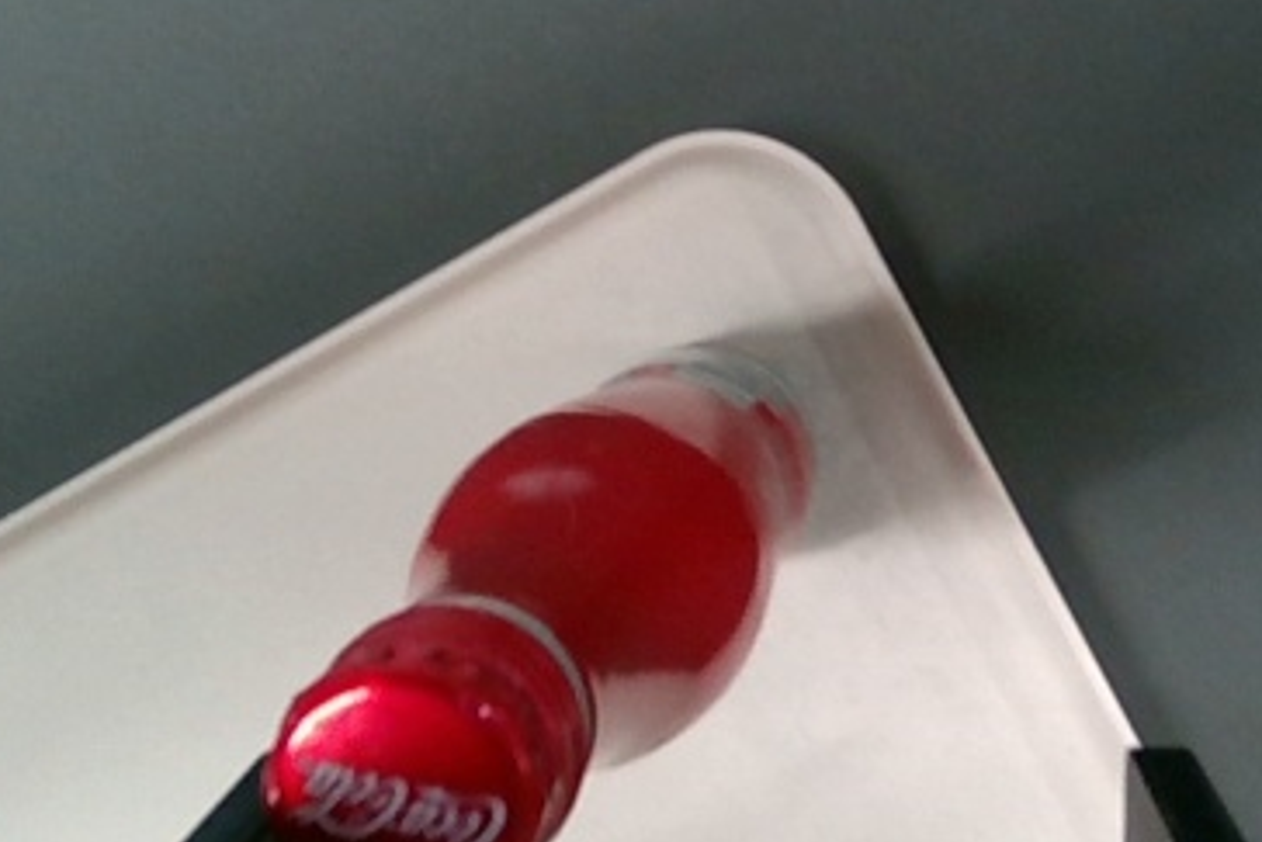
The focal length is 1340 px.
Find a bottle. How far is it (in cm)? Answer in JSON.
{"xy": [594, 559], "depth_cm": 16.3}
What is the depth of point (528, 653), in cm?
13.1
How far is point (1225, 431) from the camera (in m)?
0.289
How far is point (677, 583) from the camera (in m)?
0.170
